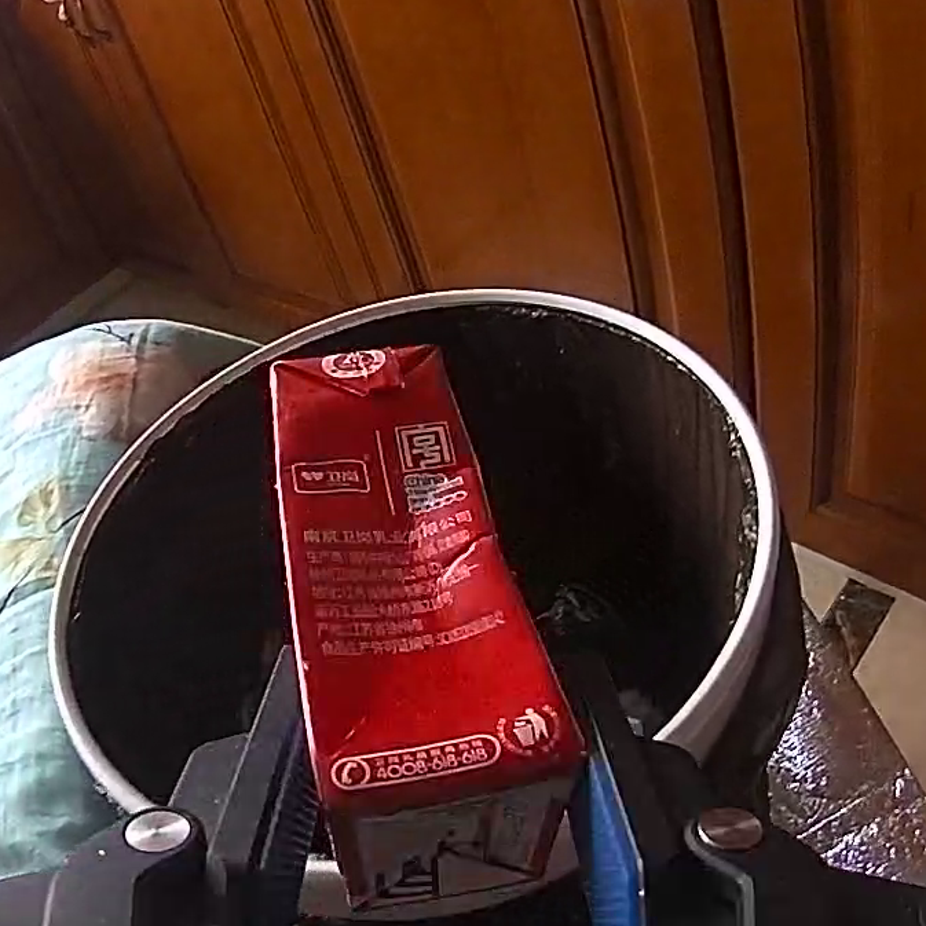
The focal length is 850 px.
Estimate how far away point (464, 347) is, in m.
0.28
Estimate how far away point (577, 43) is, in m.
0.50
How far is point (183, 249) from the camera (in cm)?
123.8
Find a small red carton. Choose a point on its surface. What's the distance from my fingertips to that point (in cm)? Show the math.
Where the fingertips would meet: at (440, 687), depth ≈ 12.9 cm
Small red carton: at (442, 734), depth ≈ 9.5 cm
Ahead = object depth − fingertip depth = 9.5 − 12.9 = -3.4 cm
Right of the fingertips ≈ 0.0 cm
Down from the fingertips ≈ -0.4 cm
Straight-line distance = √(ahead² + right² + down²) = √((-3.4)² + 0.0² + (-0.4)²) = 3.4 cm
